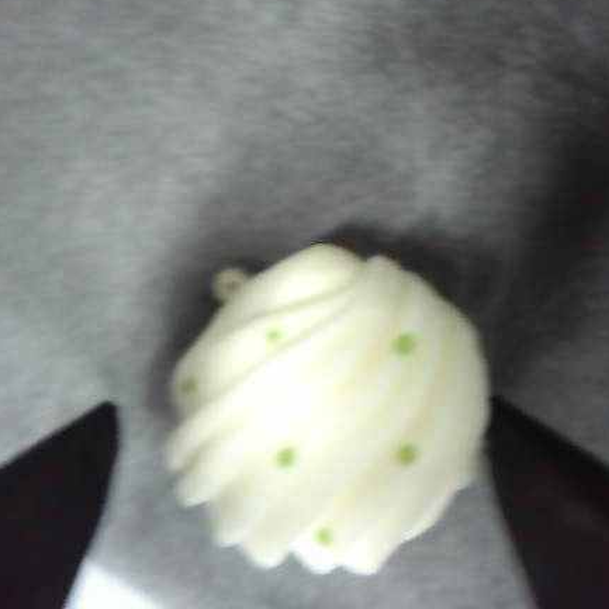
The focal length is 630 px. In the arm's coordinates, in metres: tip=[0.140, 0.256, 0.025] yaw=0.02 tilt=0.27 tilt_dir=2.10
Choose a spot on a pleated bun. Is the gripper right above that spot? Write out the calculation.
Pleated bun: at (331, 405)
Where the gripper would land: (304, 421)
Offset right in the image ≈ 0.006 m
Offset up in the image ≈ 0.012 m
Image right, in the arm's axes = (cos(yaw), sin(yaw)) = (cos(0.02), sin(0.02)) = (1.000, 0.020)
Image up, in the arm's axes = (-sin(yaw), cos(yaw)) = (-0.020, 1.000)
Move = offset right × image right + offset up × image up = 0.006 × (1.000, 0.020) + 0.012 × (-0.020, 1.000) = (0.006, 0.012) m
Target = tip + move = (0.140, 0.256) + (0.006, 0.012) = (0.146, 0.268) m
Length of the move = √(0.006² + 0.012²) = 0.013 m
Lined up (within 0.02 m)? 0.013 < 0.02, so yes
